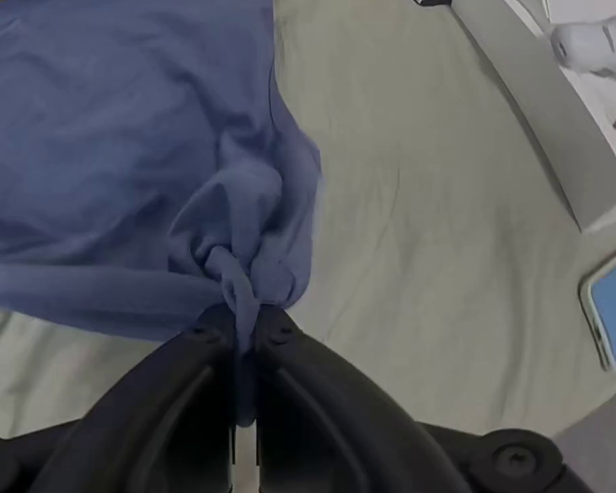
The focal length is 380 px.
Depth of pixel [259, 1] from the viewer?
1. 31 cm
2. 15 cm
3. 7 cm
4. 4 cm
Answer: 1. 31 cm
closest to cam between pixel [469, 145] and pixel [303, 399]?
1. pixel [469, 145]
2. pixel [303, 399]
Answer: 2. pixel [303, 399]
depth of pixel [283, 55] relative to pixel [174, 355], how much more
1. 11 cm
2. 22 cm
Answer: 2. 22 cm
Depth-wise, which is further back, pixel [335, 415] or pixel [59, 336]?
1. pixel [59, 336]
2. pixel [335, 415]
Answer: 1. pixel [59, 336]
How far from pixel [174, 355] is pixel [303, 399]?
1. 6 cm
2. 3 cm
Answer: 2. 3 cm
